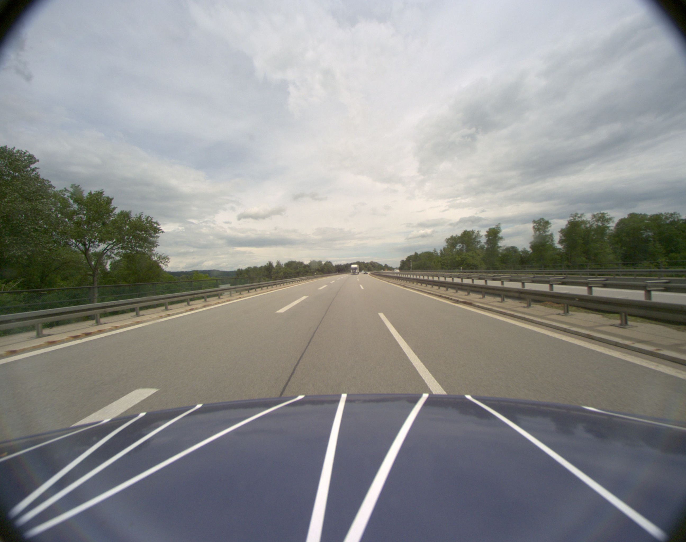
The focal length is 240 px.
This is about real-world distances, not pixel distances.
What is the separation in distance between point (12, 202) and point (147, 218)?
65.2ft

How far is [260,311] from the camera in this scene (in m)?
10.2

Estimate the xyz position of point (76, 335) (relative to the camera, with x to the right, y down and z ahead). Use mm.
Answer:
(-7192, 1668, 6458)

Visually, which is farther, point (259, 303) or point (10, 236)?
point (10, 236)

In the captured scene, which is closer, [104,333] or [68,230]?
[104,333]

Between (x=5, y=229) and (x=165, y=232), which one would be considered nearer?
(x=5, y=229)

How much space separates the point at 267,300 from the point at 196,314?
436 cm

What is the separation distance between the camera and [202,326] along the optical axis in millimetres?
7436

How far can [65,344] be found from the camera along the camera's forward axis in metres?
5.69

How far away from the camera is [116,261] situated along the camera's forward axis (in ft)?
161

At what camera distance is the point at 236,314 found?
969 cm

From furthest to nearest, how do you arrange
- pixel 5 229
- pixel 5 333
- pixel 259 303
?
pixel 5 229, pixel 259 303, pixel 5 333

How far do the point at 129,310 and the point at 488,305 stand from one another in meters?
12.8

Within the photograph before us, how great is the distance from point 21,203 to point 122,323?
36.8 meters

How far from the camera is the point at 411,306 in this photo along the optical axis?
10.6 meters

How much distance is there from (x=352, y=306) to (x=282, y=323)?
4071 millimetres

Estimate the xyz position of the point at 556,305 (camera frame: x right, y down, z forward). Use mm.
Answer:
(5504, 825, 6246)

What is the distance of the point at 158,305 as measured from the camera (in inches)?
353

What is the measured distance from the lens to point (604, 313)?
511 centimetres

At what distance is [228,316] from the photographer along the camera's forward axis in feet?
30.0

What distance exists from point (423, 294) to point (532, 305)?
761 cm

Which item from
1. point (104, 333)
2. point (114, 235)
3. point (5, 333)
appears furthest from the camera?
point (114, 235)

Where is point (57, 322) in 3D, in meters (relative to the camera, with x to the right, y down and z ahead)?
(-7.04, 1.20, 5.90)
